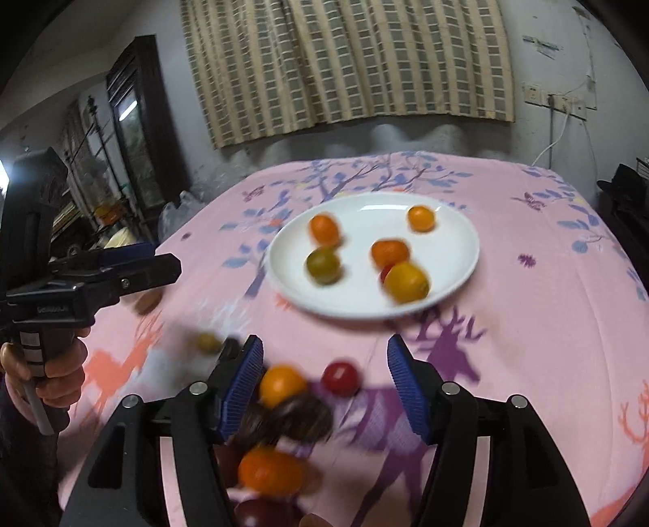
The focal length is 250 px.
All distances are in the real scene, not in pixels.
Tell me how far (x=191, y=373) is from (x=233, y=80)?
1228 mm

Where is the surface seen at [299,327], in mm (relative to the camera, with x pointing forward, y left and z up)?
(244, 26, -51)

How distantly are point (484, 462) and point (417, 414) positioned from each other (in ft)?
0.381

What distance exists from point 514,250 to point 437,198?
0.174 meters

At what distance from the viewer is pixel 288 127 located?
88.0cm

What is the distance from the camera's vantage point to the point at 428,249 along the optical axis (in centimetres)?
28.9

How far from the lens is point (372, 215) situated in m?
0.367

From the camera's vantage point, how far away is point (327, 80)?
69.8 centimetres

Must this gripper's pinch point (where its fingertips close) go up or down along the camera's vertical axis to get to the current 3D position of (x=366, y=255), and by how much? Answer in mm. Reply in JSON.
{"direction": "up", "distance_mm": 62}

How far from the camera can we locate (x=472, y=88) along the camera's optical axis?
1.800ft

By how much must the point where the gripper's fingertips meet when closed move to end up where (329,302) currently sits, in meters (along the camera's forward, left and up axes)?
(0.128, -0.002, 0.010)

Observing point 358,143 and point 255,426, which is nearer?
point 255,426

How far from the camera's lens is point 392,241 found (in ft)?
0.831

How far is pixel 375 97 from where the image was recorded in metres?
0.791

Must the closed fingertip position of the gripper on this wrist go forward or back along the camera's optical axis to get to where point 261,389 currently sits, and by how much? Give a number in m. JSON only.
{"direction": "forward", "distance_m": 0.048}

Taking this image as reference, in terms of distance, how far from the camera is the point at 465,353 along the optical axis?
0.589 ft

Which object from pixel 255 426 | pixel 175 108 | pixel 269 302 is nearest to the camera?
pixel 255 426

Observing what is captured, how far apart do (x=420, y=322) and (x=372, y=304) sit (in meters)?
0.050

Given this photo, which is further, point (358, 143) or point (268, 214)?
point (358, 143)

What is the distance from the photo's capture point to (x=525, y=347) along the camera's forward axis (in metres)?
0.162

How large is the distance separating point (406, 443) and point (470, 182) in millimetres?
471

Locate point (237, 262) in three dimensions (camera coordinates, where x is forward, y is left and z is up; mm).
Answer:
(361, 134, 20)

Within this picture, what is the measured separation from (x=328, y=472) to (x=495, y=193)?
0.487 m

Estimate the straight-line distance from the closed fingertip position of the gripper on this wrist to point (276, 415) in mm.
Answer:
70

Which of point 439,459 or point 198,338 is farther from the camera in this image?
point 198,338

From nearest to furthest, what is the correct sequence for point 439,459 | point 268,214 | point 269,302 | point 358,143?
point 439,459
point 269,302
point 268,214
point 358,143

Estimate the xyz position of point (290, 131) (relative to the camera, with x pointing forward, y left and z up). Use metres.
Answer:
(0.883, 0.143, 0.584)
